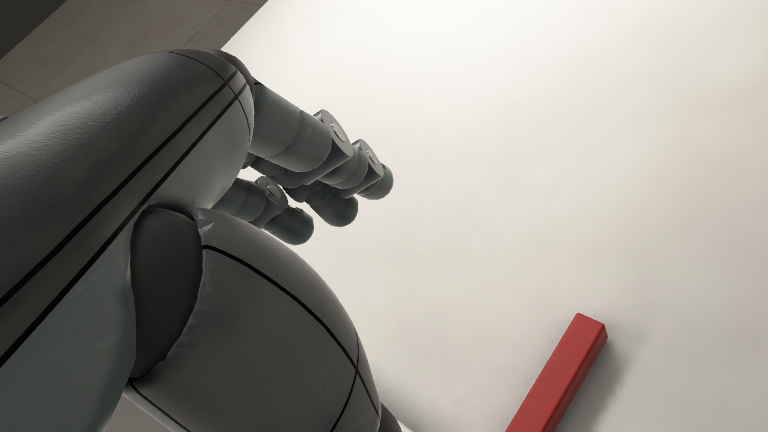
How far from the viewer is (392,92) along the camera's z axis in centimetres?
56.5

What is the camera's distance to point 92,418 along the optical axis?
0.069m

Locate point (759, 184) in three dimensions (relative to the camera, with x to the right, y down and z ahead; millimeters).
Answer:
(233, -20, 360)

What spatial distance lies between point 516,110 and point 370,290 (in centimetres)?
19.3

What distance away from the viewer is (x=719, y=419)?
0.296 metres

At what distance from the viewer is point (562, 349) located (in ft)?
1.087

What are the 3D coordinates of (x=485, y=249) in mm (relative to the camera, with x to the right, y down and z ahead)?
(72, 24, 414)

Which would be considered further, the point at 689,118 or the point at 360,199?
the point at 360,199

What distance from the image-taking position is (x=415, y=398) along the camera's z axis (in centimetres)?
37.0

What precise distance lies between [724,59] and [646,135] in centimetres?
8.6

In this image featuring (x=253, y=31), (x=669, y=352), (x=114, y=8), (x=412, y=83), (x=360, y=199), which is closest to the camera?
(x=669, y=352)

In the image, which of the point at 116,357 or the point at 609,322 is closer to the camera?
the point at 116,357

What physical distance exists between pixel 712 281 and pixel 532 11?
0.318m

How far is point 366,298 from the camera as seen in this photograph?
432 mm

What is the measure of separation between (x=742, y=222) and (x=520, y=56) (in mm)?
243

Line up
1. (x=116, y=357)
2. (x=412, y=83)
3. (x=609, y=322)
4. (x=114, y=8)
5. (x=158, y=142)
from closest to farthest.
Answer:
(x=116, y=357) → (x=158, y=142) → (x=609, y=322) → (x=412, y=83) → (x=114, y=8)

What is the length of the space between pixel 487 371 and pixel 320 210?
0.592 ft

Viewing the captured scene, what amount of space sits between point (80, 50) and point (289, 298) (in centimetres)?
415.0

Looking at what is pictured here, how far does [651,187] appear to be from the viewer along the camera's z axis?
39.0cm

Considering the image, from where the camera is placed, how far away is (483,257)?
41.1cm

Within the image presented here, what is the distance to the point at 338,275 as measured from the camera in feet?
1.496

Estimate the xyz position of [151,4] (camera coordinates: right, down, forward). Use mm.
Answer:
(-1442, -1312, 3606)
